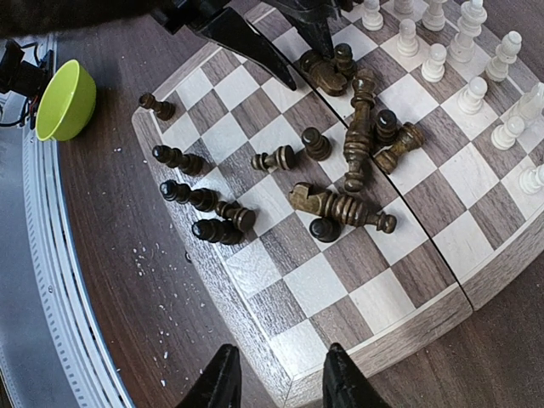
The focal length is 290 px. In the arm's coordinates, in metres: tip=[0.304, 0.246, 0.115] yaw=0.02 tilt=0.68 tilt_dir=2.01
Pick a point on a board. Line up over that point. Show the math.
Board: at (380, 293)
Spot straight below the gripper: (321, 315)
Gap right in the image ≈ 0.035 m
Gap up in the image ≈ 0.013 m
Image right, in the arm's axes = (cos(yaw), sin(yaw)) = (cos(0.02), sin(0.02)) = (1.000, 0.020)
Image up, in the arm's axes = (-sin(yaw), cos(yaw)) = (-0.020, 1.000)
Move = gap right × image right + gap up × image up = 0.035 × (1.000, 0.020) + 0.013 × (-0.020, 1.000) = (0.035, 0.014) m
Target = tip + move = (0.304, 0.246) + (0.035, 0.014) = (0.339, 0.260) m
Distance to move = √(0.035² + 0.014²) = 0.038 m
Lined up before moving (within 0.02 m)? 0.038 ≥ 0.02, so no
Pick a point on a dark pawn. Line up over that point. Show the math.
Dark pawn: at (202, 199)
Spot straight below the gripper: (321, 315)
Gap right in the image ≈ -0.075 m
Gap up in the image ≈ 0.076 m
Image right, in the arm's axes = (cos(yaw), sin(yaw)) = (cos(0.02), sin(0.02)) = (1.000, 0.020)
Image up, in the arm's axes = (-sin(yaw), cos(yaw)) = (-0.020, 1.000)
Move = gap right × image right + gap up × image up = -0.075 × (1.000, 0.020) + 0.076 × (-0.020, 1.000) = (-0.077, 0.074) m
Target = tip + move = (0.304, 0.246) + (-0.077, 0.074) = (0.227, 0.320) m
Distance to move = √((-0.077)² + 0.074²) = 0.107 m
Lined up before moving (within 0.02 m)? 0.107 ≥ 0.02, so no
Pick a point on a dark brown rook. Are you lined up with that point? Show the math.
Dark brown rook: at (410, 139)
Spot straight below the gripper: (321, 315)
Gap right in the image ≈ 0.059 m
Gap up in the image ≈ 0.098 m
Image right, in the arm's axes = (cos(yaw), sin(yaw)) = (cos(0.02), sin(0.02)) = (1.000, 0.020)
Image up, in the arm's axes = (-sin(yaw), cos(yaw)) = (-0.020, 1.000)
Move = gap right × image right + gap up × image up = 0.059 × (1.000, 0.020) + 0.098 × (-0.020, 1.000) = (0.057, 0.099) m
Target = tip + move = (0.304, 0.246) + (0.057, 0.099) = (0.361, 0.345) m
Distance to move = √(0.057² + 0.099²) = 0.114 m
Lined up (within 0.02 m)? 0.114 ≥ 0.02, so no
